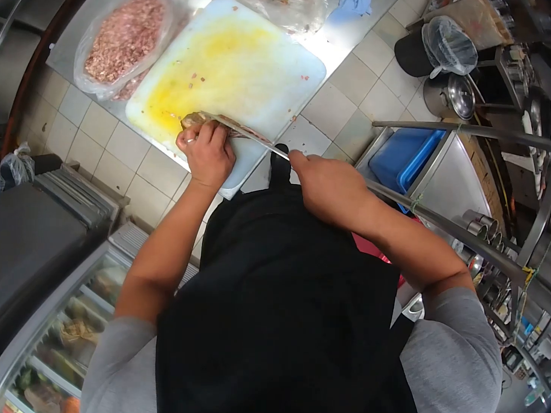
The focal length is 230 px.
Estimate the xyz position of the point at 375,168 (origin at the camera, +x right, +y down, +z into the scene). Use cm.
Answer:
(57.8, -21.4, 123.8)

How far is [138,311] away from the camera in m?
0.242

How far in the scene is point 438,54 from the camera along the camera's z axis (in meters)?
0.842

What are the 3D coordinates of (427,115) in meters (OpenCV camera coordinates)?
(1.130, -0.655, 1.341)

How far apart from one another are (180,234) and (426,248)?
0.407 m

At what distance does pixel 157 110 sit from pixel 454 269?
0.657m

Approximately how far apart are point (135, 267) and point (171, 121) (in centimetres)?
32.3

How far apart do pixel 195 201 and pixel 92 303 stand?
2.559ft

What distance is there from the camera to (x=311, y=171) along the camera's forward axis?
0.333 m

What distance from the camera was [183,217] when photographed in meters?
0.407

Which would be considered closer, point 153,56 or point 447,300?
point 447,300

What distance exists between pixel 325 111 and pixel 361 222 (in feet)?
3.871

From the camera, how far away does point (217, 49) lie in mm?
424

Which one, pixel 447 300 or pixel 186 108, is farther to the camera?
pixel 186 108

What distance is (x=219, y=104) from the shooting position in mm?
465

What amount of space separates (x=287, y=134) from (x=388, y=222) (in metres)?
1.111

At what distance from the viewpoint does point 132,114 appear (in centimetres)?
43.4

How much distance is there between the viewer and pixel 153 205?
140.9cm

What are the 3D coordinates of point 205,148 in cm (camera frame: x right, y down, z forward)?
(-13.1, -11.0, 41.4)

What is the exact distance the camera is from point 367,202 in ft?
1.038
